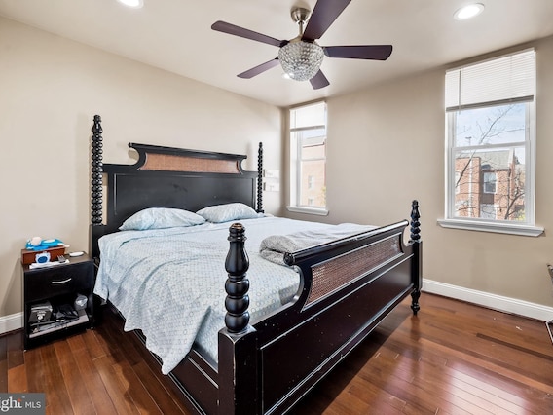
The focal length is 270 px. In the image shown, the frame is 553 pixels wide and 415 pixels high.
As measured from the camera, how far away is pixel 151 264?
70.3 inches

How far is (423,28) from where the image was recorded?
7.49 feet

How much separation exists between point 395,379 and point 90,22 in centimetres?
363

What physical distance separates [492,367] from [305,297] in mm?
1614

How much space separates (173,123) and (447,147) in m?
3.24

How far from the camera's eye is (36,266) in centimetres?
224

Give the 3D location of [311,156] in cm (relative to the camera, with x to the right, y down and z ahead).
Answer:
(58, -84, 447)

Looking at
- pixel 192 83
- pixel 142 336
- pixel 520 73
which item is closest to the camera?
pixel 142 336

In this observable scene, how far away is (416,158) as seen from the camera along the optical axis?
10.7 feet

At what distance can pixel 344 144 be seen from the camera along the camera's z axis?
12.9 ft

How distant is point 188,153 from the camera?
3461mm

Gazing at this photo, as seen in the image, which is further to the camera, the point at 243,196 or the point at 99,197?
the point at 243,196

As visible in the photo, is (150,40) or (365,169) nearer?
(150,40)

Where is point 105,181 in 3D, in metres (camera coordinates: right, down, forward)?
(-1.74, -0.26, 2.90)

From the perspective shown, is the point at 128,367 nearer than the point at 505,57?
Yes

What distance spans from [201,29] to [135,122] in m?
1.27

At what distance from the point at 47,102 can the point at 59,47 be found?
0.54 meters

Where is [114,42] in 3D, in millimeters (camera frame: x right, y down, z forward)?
(-1544, -1580, 2701)

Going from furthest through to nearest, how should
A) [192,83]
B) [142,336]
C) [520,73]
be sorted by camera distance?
[192,83] > [520,73] > [142,336]

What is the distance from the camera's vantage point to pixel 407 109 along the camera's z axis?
330 centimetres

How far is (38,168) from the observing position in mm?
2547

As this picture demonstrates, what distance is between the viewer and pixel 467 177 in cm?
295

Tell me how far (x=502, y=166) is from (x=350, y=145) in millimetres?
1787
